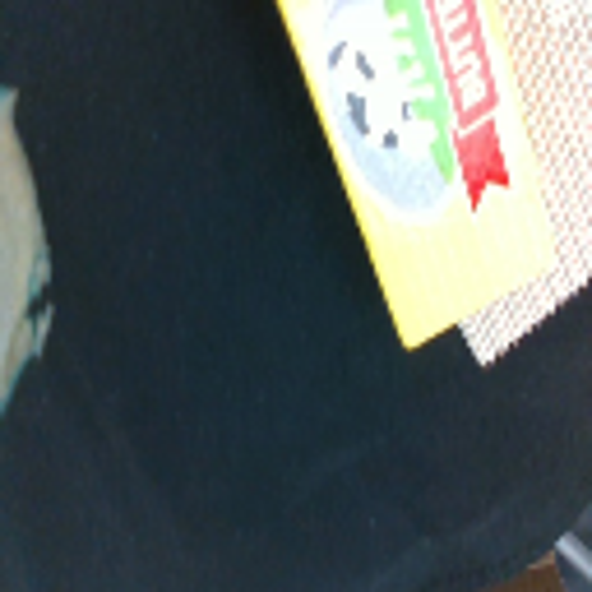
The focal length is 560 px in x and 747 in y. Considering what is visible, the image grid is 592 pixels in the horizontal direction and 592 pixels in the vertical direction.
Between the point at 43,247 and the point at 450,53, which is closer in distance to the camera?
the point at 450,53

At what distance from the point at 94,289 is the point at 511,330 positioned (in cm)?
9.4

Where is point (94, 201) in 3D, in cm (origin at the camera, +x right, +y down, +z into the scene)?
(-4.4, -1.7, 12.5)

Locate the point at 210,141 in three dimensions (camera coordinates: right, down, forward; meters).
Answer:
(-0.018, -0.026, 0.120)

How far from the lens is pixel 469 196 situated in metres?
0.099

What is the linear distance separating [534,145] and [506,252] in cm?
1.7

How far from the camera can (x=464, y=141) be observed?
0.314ft

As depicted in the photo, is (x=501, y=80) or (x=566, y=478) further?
(x=566, y=478)

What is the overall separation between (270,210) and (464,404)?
0.187 ft

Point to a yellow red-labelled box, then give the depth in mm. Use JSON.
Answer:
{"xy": [427, 164], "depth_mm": 97}

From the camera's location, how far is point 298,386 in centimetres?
13.8

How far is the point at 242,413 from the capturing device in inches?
5.57

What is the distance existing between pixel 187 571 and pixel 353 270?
0.082 m

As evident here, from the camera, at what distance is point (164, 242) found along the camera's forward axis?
0.419 feet

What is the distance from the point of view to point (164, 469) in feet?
0.487

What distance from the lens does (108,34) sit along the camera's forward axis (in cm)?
11.3

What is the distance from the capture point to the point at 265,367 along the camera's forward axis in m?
0.137

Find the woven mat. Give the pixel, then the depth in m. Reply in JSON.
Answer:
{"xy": [552, 279], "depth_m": 0.117}
